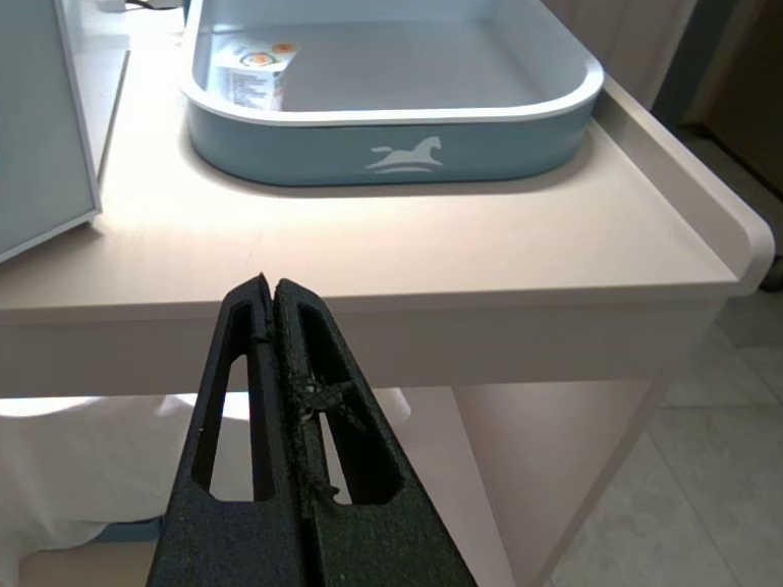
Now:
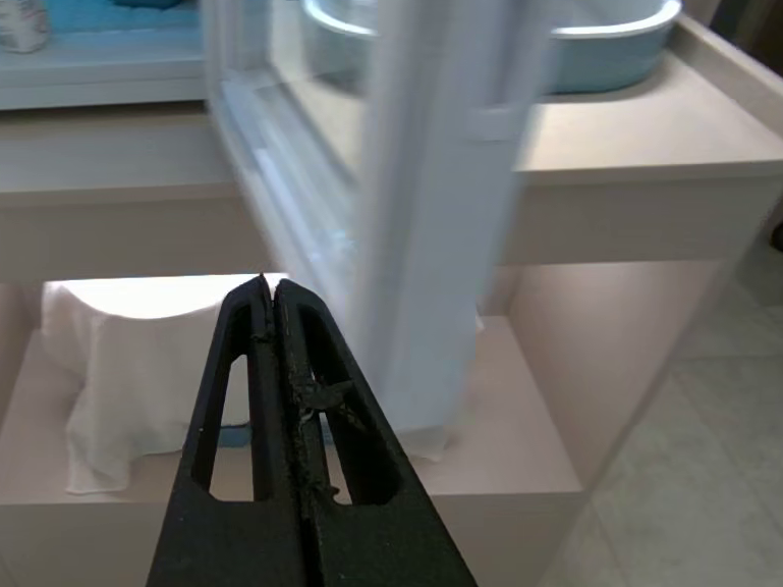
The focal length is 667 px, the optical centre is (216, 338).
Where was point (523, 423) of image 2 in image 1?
[460, 514]
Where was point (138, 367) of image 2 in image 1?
[16, 466]
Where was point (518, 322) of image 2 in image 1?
[461, 393]
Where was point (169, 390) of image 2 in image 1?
[53, 490]
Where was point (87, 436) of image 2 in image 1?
out of view
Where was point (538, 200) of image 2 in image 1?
[425, 324]
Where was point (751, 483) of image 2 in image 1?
[723, 551]
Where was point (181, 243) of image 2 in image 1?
[4, 369]
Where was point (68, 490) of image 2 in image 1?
out of view
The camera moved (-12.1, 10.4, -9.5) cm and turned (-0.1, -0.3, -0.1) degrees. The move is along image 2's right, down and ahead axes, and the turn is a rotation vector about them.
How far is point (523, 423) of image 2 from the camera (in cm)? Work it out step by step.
Same point in image 1: (460, 514)
Lens distortion: small
Corrected for the turn = (460, 514) rotated by (0.1, 0.3, 0.1) degrees = (464, 514)
Parallax in y = 514 - 423 = 91 px
Pixels from centre = 514 - 338 = 176 px
Depth = (focal length · move down - pixels from centre · move ahead) / parallax = (667 · 10.4 - 176 · (-9.5)) / 91 = (6936.8 - (-1672)) / 91 = 8608.8 / 91 = 94.6 cm
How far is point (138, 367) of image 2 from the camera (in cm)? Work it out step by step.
Same point in image 1: (16, 466)
Lens distortion: small
Corrected for the turn = (16, 466) rotated by (0.1, 0.3, 0.1) degrees = (20, 464)
Parallax in x = 20 - 138 = -118 px
Pixels from centre = 20 - 216 = -196 px
Depth = (focal length · move right - pixels from centre · move ahead) / parallax = (667 · (-12.1) - (-196) · (-9.5)) / (-118) = (-8070.7 - 1862) / (-118) = -9932.7 / (-118) = 84.2 cm
